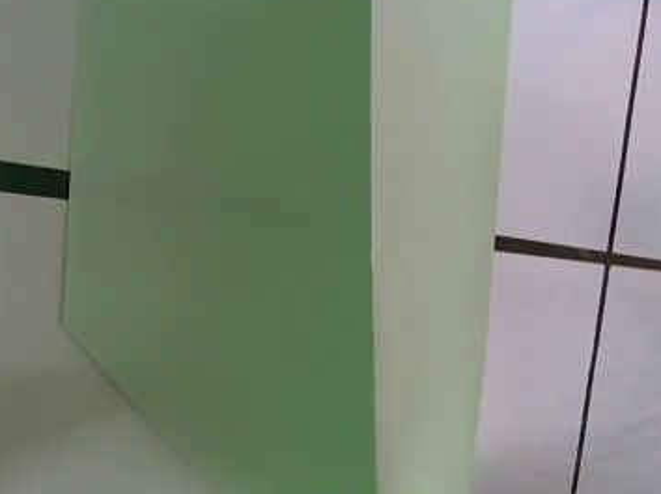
Looking at this photo, what's the depth of the surface at 559,131, in millimetres? Just the number.
197
Along the viewing direction, how far away is the surface at 348,260, in millimetres? Just the number.
121
How far apart are the surface at 411,64 and the surface at 323,163 in real space, point to point, in millimetres? Just the number.
29
What distance is the surface at 411,64 from the camera at, in millimetres? Just the number.
131
How far away from the viewer does the surface at 206,276 sit, in millimetres? Just the number.
106
Estimate the distance from the camera to the surface at 378,468. (in millimetres) Just the number.
133
What is the depth value of the surface at 572,407, in millimetres? Just the number.
223
What's the depth to the surface at 323,163, in millimetres? Just the number.
116
